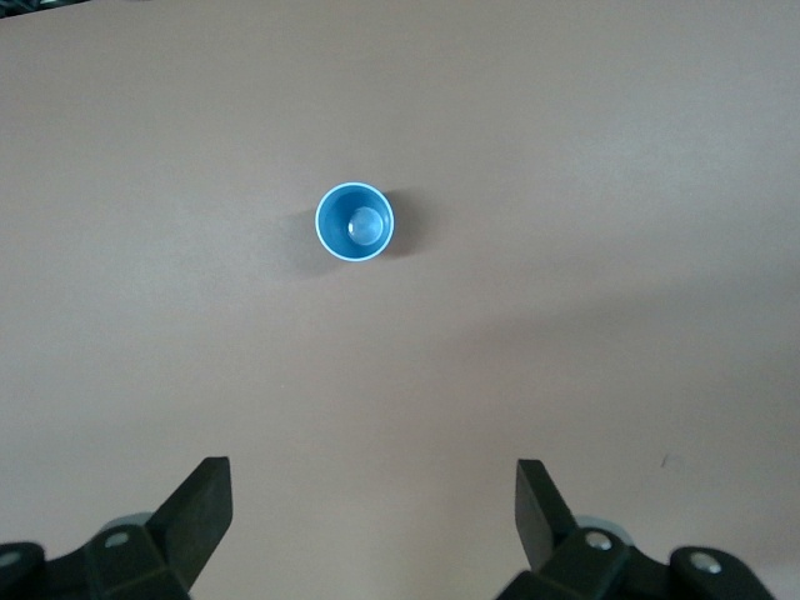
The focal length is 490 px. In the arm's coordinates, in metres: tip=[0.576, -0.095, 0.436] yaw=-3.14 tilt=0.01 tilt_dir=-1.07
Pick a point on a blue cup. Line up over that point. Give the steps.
Blue cup: at (354, 213)
Spot straight below the gripper: (398, 328)
Gap right in the image ~ -0.049 m
Gap up in the image ~ 0.140 m
Image right, in the arm's axes = (cos(yaw), sin(yaw)) = (cos(-3.14), sin(-3.14)) = (-1.000, -0.002)
Image up, in the arm's axes = (-sin(yaw), cos(yaw)) = (0.002, -1.000)
Move = gap right * image right + gap up * image up = -0.049 * (-1.000, -0.002) + 0.140 * (0.002, -1.000) = (0.049, -0.140) m
Target = tip + move = (0.576, -0.095) + (0.049, -0.140) = (0.625, -0.235) m
Length of the move = sqrt(0.049**2 + (-0.140)**2) = 0.148 m
Lined up to begin with (within 0.02 m)? 0.148 >= 0.02, so no
